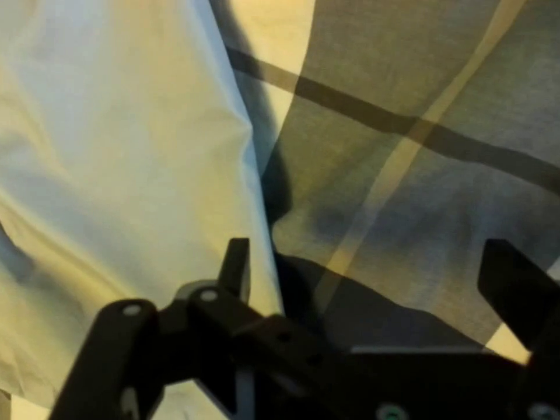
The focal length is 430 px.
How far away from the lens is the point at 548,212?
0.577ft

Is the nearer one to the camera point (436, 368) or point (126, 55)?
point (436, 368)

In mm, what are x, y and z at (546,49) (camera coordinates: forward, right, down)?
(155, 97, -58)

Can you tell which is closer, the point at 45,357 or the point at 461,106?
the point at 461,106

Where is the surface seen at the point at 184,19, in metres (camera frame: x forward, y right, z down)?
(0.206, -0.046, -0.092)

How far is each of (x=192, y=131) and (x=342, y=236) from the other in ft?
0.307

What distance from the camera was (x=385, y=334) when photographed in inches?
8.52

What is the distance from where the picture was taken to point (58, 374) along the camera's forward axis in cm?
24.7

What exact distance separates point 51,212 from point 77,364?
18.4cm

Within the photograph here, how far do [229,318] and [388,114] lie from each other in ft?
0.432

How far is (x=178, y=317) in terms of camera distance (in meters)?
0.113

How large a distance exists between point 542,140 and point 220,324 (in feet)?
0.472

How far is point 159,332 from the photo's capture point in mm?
109

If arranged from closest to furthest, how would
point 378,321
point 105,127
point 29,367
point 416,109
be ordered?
point 416,109, point 378,321, point 105,127, point 29,367

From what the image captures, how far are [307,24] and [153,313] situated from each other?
6.17 inches

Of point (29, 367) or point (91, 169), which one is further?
point (29, 367)

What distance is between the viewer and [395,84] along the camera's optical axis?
192 millimetres

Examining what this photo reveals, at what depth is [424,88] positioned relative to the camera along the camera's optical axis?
18.6 cm

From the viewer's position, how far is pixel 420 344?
8.30 inches

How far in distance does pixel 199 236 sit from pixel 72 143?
0.092m

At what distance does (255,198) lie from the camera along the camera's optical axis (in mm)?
210

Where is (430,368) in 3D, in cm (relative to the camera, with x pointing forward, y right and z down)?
(9.0, 3.2, 3.4)

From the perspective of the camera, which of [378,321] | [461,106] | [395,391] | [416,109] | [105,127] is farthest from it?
[105,127]
